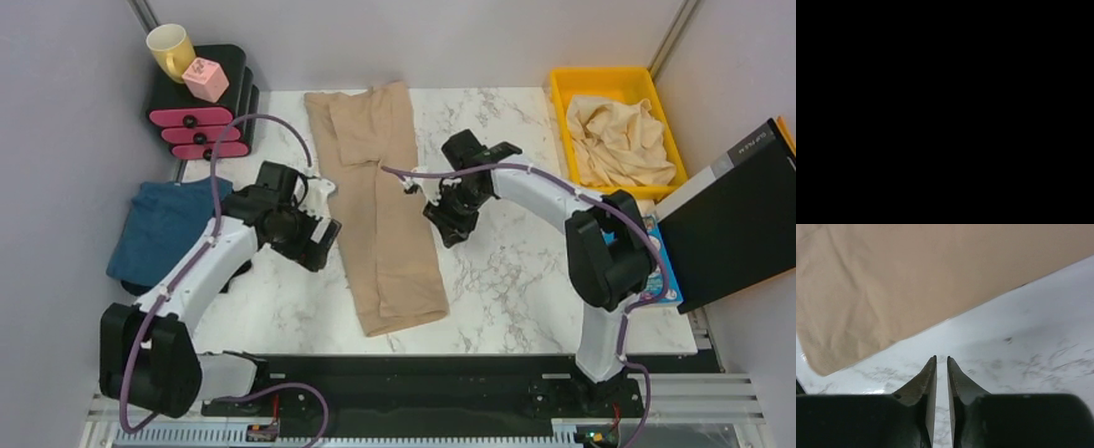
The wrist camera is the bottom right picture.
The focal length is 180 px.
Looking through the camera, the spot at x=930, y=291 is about 188 mm away.
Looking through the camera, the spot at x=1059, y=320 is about 181 mm away.
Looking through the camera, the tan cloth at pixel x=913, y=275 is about 186 mm away.
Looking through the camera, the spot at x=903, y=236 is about 173 mm away.
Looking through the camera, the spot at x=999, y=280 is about 173 mm away.
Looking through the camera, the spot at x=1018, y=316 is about 185 mm away.
